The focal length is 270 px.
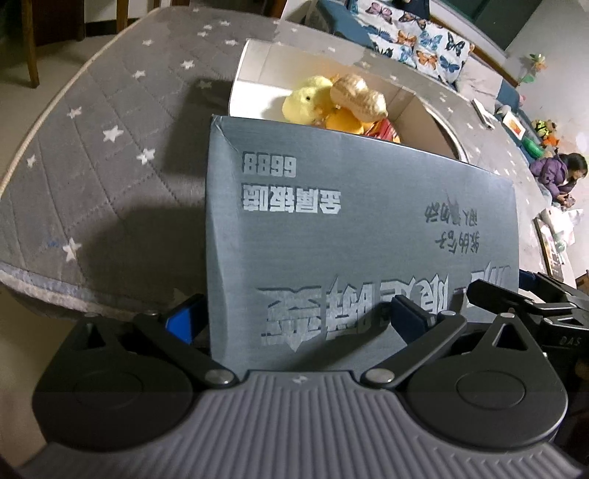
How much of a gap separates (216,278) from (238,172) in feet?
0.16

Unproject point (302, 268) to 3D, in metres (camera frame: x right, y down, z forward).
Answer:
(0.001, 0.018, 0.132)

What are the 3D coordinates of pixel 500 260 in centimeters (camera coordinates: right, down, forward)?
(16.9, 2.5, 18.9)

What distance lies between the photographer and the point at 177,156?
254mm

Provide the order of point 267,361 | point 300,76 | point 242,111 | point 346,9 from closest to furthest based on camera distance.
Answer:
point 267,361 → point 242,111 → point 300,76 → point 346,9

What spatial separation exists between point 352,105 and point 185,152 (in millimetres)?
188

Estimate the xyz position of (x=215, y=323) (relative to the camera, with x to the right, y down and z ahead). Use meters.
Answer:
(-0.038, 0.042, 0.115)

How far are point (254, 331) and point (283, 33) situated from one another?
0.62m

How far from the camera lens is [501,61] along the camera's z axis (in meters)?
2.32

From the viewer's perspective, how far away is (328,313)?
5.27 inches

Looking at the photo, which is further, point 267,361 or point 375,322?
point 375,322

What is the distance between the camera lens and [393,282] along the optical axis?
150 mm

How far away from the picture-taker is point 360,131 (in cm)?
30.7

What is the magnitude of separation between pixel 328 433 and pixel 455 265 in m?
0.16

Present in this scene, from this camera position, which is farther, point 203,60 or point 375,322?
point 203,60

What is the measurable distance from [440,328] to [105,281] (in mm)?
223

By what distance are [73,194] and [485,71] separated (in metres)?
2.91

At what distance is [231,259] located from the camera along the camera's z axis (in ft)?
0.39

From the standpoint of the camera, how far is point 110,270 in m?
0.18

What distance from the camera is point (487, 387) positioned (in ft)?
0.15

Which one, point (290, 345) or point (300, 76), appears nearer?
point (290, 345)

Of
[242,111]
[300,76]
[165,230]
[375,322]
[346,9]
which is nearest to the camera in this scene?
[375,322]

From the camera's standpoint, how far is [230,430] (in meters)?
0.04
